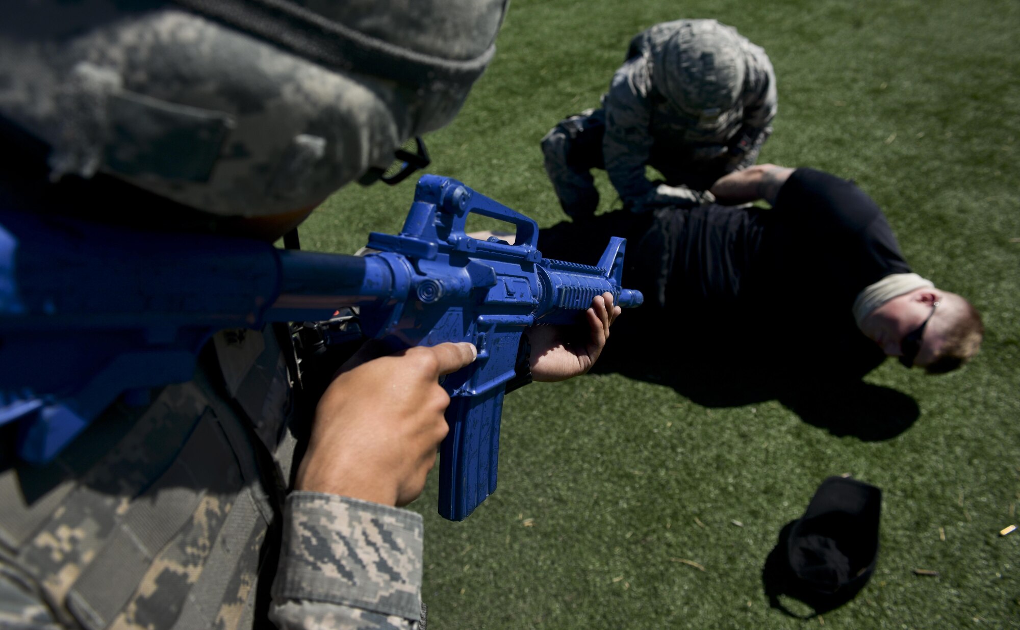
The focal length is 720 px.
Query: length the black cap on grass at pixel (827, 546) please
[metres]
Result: 0.3 m
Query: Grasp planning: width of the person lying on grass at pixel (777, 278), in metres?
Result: 0.5 m
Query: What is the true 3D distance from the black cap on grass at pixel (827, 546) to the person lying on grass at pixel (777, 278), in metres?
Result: 0.6 m
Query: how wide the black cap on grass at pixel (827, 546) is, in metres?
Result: 0.2 m
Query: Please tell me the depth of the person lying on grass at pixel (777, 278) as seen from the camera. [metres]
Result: 1.8 m
